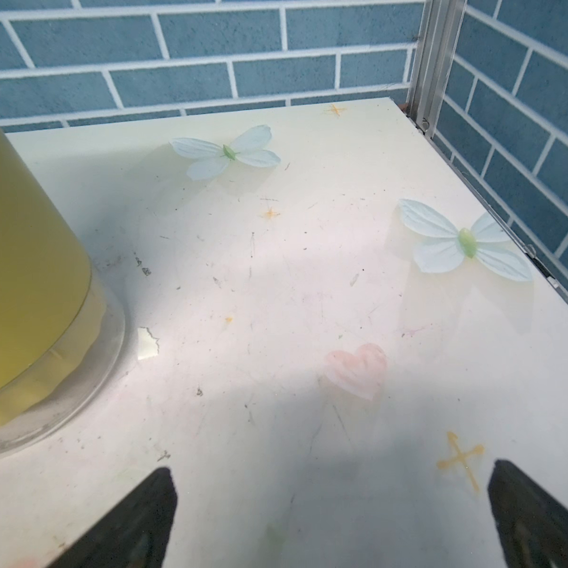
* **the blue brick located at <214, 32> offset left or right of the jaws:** Left by 115 millimetres
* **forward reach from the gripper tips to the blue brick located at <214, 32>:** 341 millimetres
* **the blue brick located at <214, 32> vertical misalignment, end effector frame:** Up by 164 millimetres
